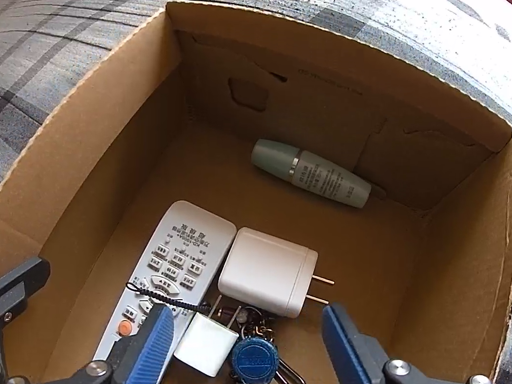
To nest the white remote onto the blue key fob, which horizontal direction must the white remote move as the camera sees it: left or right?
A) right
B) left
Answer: A
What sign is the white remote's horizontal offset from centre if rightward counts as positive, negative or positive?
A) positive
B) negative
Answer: B
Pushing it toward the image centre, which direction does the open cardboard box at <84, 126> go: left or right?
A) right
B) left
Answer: A
